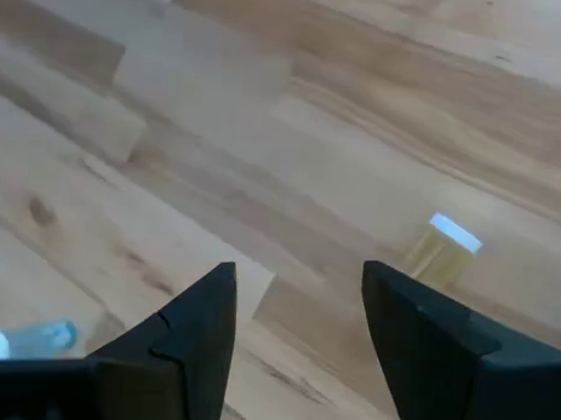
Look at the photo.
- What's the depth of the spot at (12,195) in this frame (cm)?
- 33.0 cm
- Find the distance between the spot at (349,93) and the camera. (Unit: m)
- 0.243 m
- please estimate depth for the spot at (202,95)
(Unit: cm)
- 27.7 cm
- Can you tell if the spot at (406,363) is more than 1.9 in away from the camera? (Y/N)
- Y
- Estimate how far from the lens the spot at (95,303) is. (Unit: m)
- 0.291 m
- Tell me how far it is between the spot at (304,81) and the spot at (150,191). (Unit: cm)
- 13.4 cm
